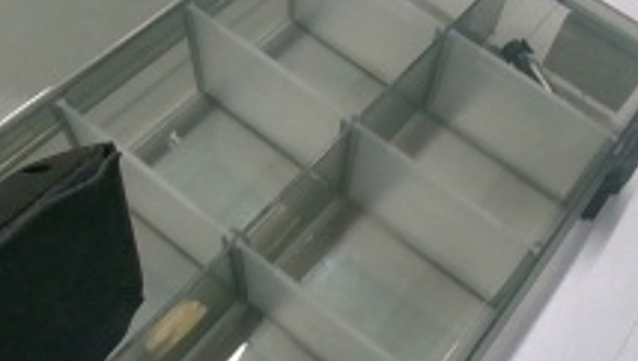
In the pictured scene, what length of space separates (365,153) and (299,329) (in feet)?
0.18

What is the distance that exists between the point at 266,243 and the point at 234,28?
10.3 centimetres

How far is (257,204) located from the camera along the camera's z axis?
217mm

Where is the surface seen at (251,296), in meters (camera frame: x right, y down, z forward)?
(-0.019, 0.035, 0.193)

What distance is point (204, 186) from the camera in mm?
220

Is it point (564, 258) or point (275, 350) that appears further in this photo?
point (564, 258)

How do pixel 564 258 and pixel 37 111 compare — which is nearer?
pixel 37 111

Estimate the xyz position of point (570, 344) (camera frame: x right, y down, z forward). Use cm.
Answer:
(8.0, 5.2, 19.6)

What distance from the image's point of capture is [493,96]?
0.21 metres

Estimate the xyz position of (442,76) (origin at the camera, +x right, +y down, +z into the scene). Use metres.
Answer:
(0.042, -0.035, 0.220)

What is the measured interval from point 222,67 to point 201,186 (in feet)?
0.13

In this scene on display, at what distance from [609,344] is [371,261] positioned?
0.08 meters

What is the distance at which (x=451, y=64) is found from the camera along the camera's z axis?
0.21 metres

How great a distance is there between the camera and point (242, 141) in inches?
9.03

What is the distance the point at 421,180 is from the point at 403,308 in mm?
44

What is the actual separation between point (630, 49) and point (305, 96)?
0.12m

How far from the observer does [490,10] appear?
9.07 inches

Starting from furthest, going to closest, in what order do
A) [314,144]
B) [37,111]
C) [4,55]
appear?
[4,55], [314,144], [37,111]

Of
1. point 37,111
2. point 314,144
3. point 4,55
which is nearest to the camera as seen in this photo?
point 37,111

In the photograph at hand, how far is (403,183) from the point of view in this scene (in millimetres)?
188

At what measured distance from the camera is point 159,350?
0.553ft

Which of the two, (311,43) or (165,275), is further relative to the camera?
(311,43)

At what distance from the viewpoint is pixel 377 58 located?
23.8 cm
